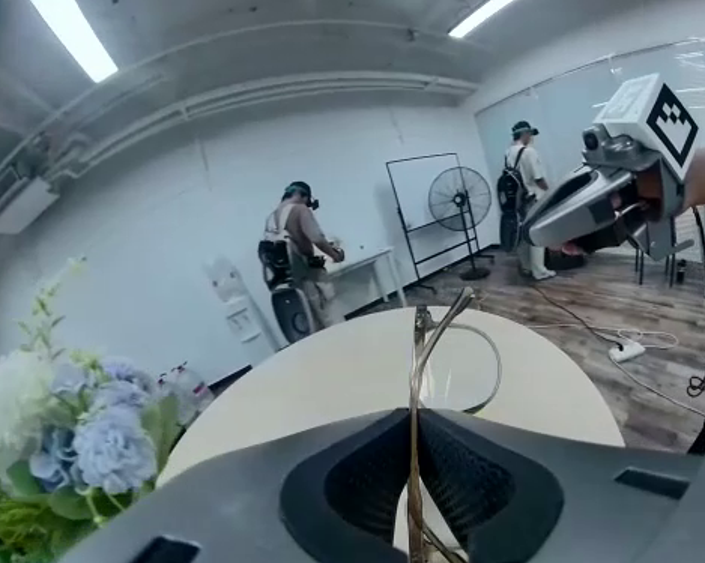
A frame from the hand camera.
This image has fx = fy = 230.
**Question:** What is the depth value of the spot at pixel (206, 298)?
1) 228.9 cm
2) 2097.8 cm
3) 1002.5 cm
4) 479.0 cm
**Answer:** 1

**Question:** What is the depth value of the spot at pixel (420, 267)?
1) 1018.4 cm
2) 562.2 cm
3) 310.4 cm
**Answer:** 3

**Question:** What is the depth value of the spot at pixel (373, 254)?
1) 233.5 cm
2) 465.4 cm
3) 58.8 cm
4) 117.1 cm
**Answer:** 1

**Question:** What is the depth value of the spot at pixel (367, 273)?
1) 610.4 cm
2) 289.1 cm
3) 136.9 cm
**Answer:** 2

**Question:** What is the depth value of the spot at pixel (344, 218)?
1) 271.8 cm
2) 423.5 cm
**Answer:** 1

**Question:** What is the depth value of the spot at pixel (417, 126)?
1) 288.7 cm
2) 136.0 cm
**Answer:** 1

